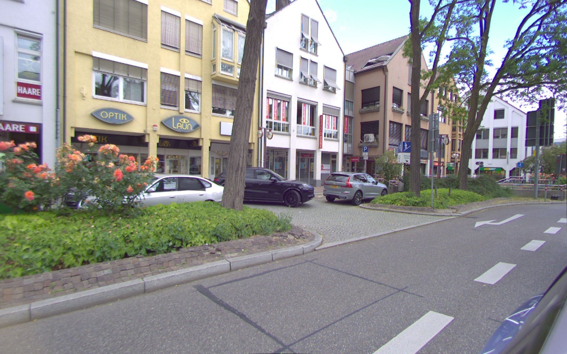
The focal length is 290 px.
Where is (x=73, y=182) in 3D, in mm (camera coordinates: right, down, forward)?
(-3546, 141, 5051)

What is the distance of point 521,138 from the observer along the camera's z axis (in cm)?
4810

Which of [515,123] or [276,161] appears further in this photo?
[515,123]

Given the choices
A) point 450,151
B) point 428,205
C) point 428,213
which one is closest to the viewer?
point 428,213

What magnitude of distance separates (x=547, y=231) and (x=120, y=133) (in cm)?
1937

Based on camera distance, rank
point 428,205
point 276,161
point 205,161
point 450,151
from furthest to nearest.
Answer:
1. point 450,151
2. point 276,161
3. point 205,161
4. point 428,205

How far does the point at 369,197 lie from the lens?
52.4 feet

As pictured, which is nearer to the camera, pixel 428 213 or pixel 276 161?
pixel 428 213

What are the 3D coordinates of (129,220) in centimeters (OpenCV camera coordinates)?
(-256, 77, 499)

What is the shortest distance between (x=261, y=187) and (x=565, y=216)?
38.7ft

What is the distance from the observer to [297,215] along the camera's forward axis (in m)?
10.5

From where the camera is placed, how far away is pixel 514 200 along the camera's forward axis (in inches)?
651

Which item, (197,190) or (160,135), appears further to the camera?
(160,135)

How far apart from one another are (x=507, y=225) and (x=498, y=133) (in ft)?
170

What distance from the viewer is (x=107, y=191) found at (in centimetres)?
536

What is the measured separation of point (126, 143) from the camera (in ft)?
58.3

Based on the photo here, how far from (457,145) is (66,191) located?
43361 millimetres

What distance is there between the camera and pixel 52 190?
496 cm

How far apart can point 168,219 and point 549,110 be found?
72.4ft

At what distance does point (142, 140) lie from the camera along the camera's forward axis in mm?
17567

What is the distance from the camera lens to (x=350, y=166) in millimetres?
33023

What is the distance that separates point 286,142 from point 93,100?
42.8ft

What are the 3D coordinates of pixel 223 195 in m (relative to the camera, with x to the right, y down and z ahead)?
(-1.38, 0.52, 7.15)
